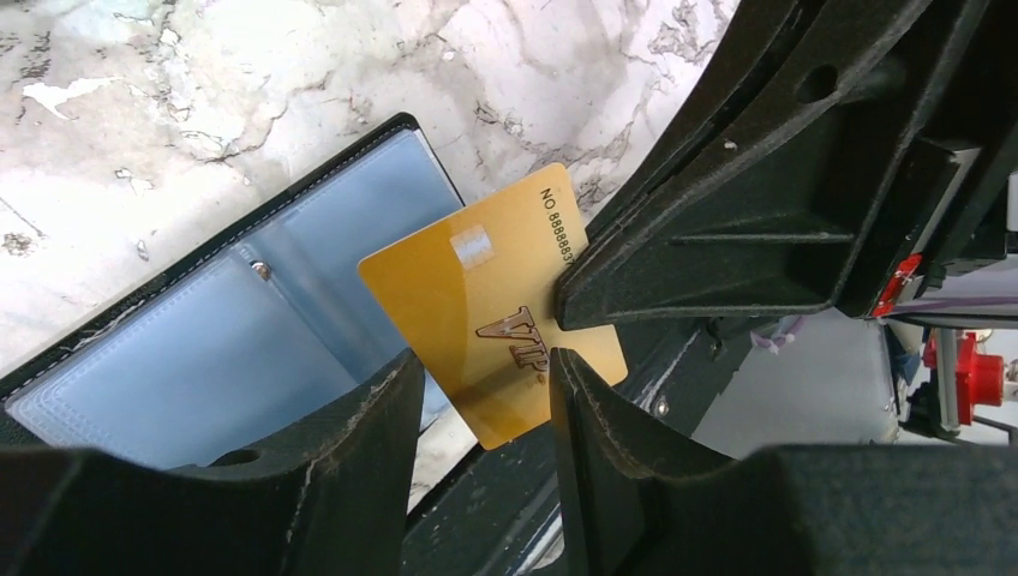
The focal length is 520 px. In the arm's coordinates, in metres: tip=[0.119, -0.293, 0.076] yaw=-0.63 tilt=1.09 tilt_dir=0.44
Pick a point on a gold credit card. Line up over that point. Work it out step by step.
Gold credit card: pixel (461, 281)
Going straight down, the gripper lands at: (488, 359)
Gap right in the picture ≈ -0.017 m
Gap up in the picture ≈ 0.022 m
Picture right, in the arm's axes = (cos(yaw), sin(yaw)) = (cos(-0.63), sin(-0.63)) = (0.808, -0.589)
Picture up, in the arm's axes = (-sin(yaw), cos(yaw)) = (0.589, 0.808)
Move = gap right × picture right + gap up × picture up = -0.017 × (0.808, -0.589) + 0.022 × (0.589, 0.808) = (-0.001, 0.028) m
Target = tip + move = (0.119, -0.293) + (-0.001, 0.028) = (0.118, -0.265) m
Length of the move = √((-0.001)² + 0.028²) = 0.028 m
Lined up before moving (within 0.02 m)? 0.028 ≥ 0.02, so no
